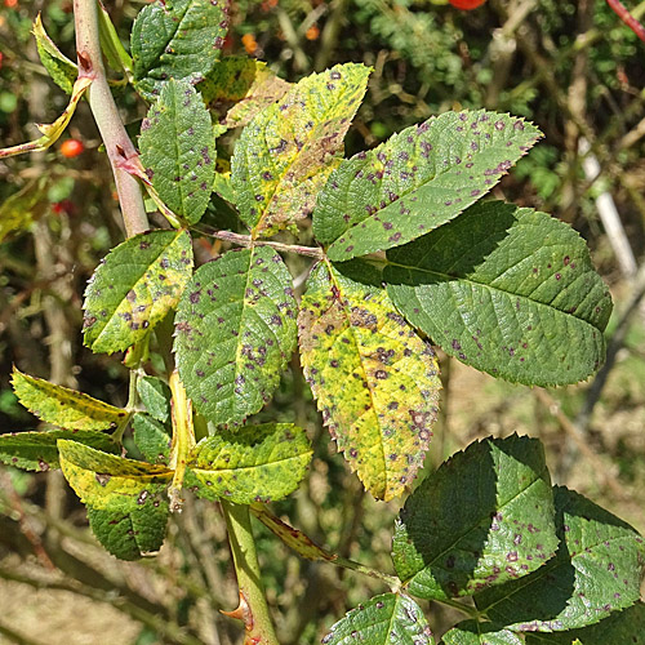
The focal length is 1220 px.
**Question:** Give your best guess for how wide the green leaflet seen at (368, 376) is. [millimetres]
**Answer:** 18 millimetres

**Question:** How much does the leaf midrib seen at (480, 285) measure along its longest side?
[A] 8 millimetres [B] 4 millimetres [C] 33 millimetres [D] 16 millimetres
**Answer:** C

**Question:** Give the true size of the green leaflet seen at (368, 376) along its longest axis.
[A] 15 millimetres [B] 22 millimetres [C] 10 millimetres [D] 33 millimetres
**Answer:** D

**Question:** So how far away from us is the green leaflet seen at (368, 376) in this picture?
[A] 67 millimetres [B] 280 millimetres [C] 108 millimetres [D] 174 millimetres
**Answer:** D

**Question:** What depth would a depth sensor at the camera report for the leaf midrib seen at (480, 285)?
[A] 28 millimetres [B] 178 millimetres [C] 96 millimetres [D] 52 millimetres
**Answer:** B

